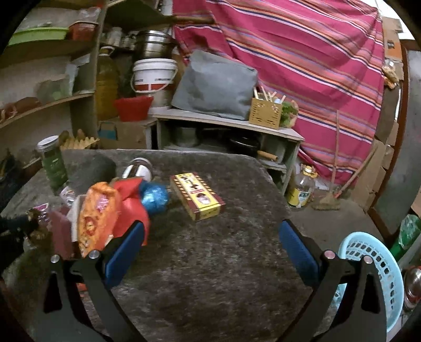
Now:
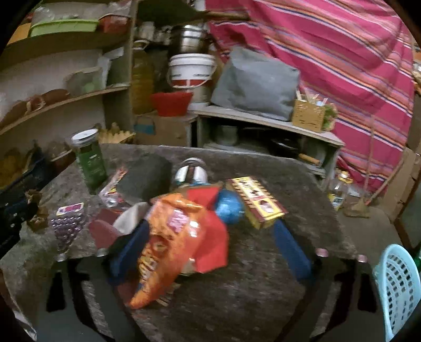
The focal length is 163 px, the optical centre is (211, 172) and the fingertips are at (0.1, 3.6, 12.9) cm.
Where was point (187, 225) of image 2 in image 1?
[108, 207]
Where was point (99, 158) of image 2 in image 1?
[60, 161]
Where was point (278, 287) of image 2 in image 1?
[211, 275]
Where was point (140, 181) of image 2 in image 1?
[86, 179]
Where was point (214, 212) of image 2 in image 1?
[139, 200]
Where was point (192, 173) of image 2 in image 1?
[135, 171]
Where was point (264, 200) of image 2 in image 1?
[203, 193]
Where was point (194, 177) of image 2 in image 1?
[136, 174]
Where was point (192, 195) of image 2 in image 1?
[118, 185]
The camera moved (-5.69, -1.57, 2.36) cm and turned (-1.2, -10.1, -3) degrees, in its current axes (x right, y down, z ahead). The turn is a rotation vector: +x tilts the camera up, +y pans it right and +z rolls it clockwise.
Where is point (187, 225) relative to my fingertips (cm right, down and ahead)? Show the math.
Match in image 1: (108, 207)
Lens distortion: too large to triangulate
Depth ≈ 12.1 cm
Right of the camera ≈ -1.8 cm
Down from the camera ≈ 4.2 cm
From the fingertips = (right, down, depth) − fingertips = (-1.8, 4.2, 12.1) − (0.1, 3.6, 12.9) = (-1.9, 0.6, -0.8) cm
Would the fingertips close on that exact spot? yes
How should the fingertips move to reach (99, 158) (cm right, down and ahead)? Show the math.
Match in image 1: (60, 161)
Lens distortion: too large to triangulate
Depth ≈ 26.5 cm
Right of the camera ≈ -22.3 cm
Down from the camera ≈ -2.8 cm
From the fingertips = (right, down, depth) − fingertips = (-22.3, -2.8, 26.5) − (0.1, 3.6, 12.9) = (-22.4, -6.4, 13.6) cm
Would the fingertips close on that exact spot? no
